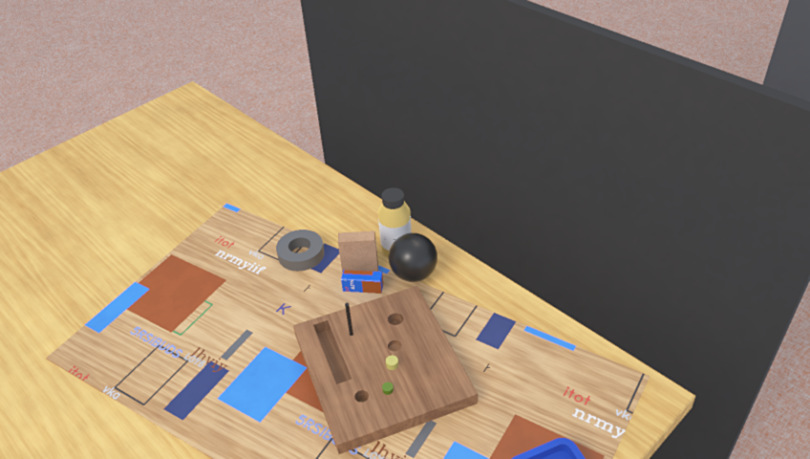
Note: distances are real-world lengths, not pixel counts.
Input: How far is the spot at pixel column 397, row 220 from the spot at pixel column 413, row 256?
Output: 0.06 metres
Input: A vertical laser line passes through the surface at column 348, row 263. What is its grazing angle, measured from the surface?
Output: 0°
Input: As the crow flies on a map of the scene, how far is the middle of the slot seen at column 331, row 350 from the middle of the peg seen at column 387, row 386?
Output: 0.09 metres
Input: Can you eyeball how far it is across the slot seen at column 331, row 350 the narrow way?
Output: 0.02 metres
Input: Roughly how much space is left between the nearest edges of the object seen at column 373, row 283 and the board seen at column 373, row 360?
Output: 0.02 metres
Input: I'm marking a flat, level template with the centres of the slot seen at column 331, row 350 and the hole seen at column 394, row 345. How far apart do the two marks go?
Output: 0.08 metres
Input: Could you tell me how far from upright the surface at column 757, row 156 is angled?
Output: 0°
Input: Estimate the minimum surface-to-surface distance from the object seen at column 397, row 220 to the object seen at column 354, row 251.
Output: 0.02 metres
